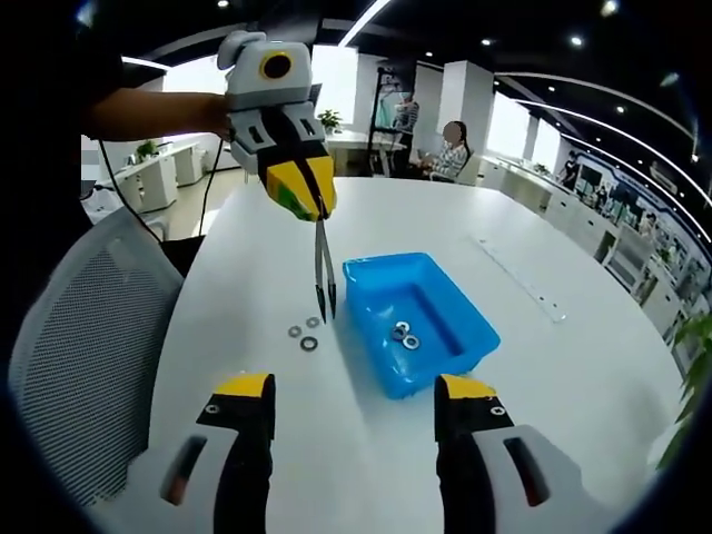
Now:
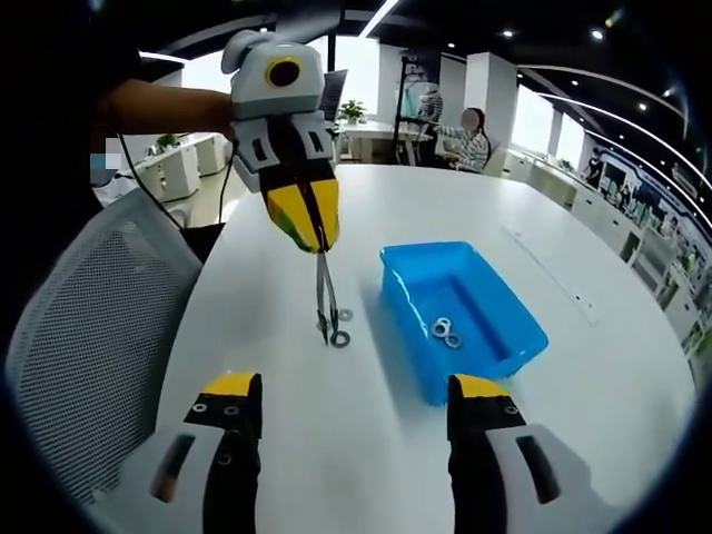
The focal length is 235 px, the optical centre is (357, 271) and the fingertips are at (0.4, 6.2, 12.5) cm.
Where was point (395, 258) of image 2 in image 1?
[357, 271]
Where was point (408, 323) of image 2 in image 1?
[370, 328]
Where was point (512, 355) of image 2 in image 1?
[465, 353]
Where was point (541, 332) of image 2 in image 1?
[492, 331]
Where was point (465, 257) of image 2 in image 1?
[423, 267]
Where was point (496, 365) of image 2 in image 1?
[451, 362]
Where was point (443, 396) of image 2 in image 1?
[399, 391]
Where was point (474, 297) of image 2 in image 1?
[432, 303]
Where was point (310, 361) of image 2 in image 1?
[285, 364]
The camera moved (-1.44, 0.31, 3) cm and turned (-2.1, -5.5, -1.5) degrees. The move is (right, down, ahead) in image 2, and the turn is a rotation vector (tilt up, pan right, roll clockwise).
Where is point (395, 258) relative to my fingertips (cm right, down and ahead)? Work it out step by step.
Same point in image 1: (357, 271)
Lens distortion: small
With the camera's turn undone = (357, 271) rotated by (2.1, 5.5, 1.5) degrees = (380, 263)
Shift in x = 380 − 395 = -15 px
Pixels from centre = 380 − 357 = 23 px
Depth = (focal length × move right − pixels from centre × move ahead) / shift = (235 × (-1.44) − 23 × 3) / (-15) = (-338.4 − 69) / (-15) = -407.4 / (-15) = 27.2 cm
Right of the camera = (x − centre x) × depth / focal length = (395 − 357) × 27.2 / 235 = 4.4 cm
Down from the camera = (y − centre y) × depth / focal length = (258 − 271) × 27.2 / 235 = -1.5 cm
From the fingertips = (right, down, depth) − fingertips = (4.4, -1.5, 27.2) − (0.4, 6.2, 12.5) = (4.0, -7.7, 14.7) cm
Is that point where the fingertips would close? no
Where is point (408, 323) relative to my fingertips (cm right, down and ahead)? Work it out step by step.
Same point in image 1: (370, 328)
Lens distortion: too large to triangulate
Depth by eye ≈ 20.7 cm
Right of the camera ≈ 4.7 cm
Down from the camera ≈ 4.7 cm
From the fingertips = (right, down, depth) − fingertips = (4.7, 4.7, 20.7) − (0.4, 6.2, 12.5) = (4.3, -1.5, 8.2) cm
Is that point where the fingertips would close? no
